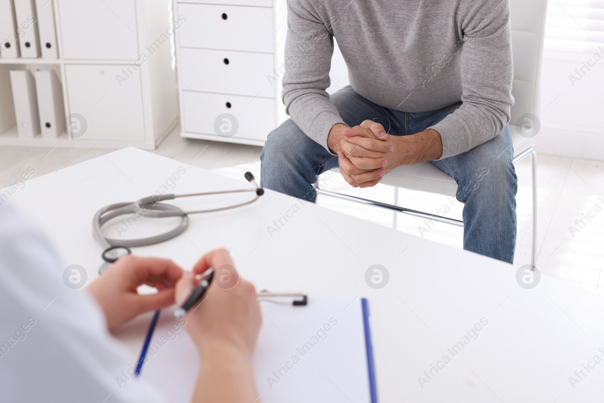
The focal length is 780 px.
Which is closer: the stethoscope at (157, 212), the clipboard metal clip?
The clipboard metal clip is in front.
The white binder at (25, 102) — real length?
Probably 0.29 meters.
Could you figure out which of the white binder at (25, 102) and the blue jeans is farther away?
I think the white binder.
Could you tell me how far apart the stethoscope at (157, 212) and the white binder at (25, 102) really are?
I'd say 2.06 meters.
